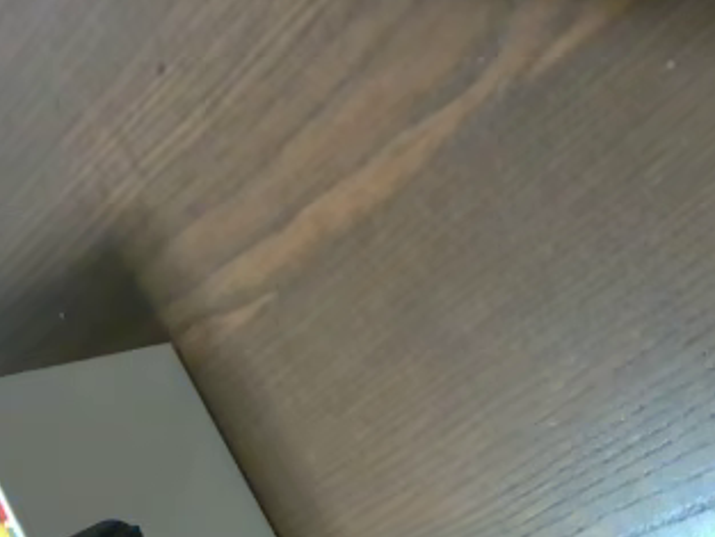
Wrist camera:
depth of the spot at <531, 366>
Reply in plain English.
Its depth is about 270mm.
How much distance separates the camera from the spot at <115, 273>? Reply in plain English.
It's roughly 377mm from the lens.
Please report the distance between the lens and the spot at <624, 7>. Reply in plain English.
Looks like 245mm.
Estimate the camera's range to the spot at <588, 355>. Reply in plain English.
The camera is 258mm from the spot at <588, 355>.
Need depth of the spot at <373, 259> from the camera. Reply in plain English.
Depth: 303mm.
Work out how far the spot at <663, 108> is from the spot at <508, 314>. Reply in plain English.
Roughly 91mm.
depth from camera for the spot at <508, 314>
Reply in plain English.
It's roughly 273mm from the lens.
